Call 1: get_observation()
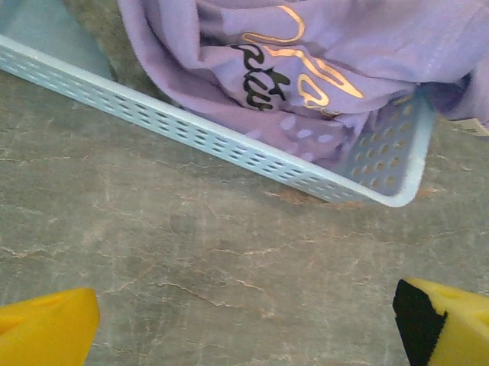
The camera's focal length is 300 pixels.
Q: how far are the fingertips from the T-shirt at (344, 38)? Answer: roughly 16.5cm
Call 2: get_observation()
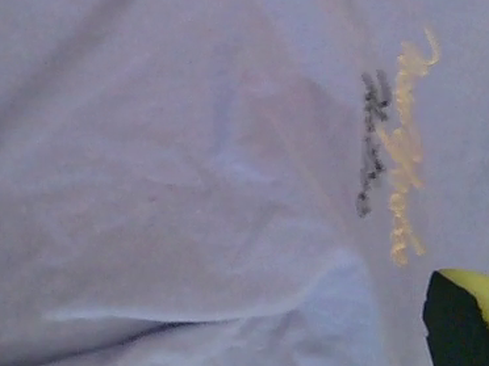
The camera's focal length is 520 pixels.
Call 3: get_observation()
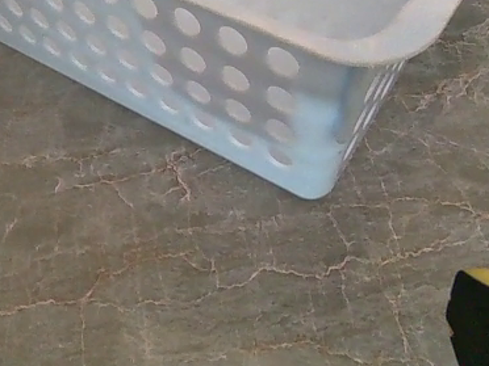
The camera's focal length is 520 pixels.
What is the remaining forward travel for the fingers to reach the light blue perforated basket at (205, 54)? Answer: roughly 6.4cm
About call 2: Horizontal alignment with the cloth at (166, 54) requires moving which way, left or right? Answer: left
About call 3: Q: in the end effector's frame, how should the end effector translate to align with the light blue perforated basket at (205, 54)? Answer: right: 0.3cm, up: 2.4cm
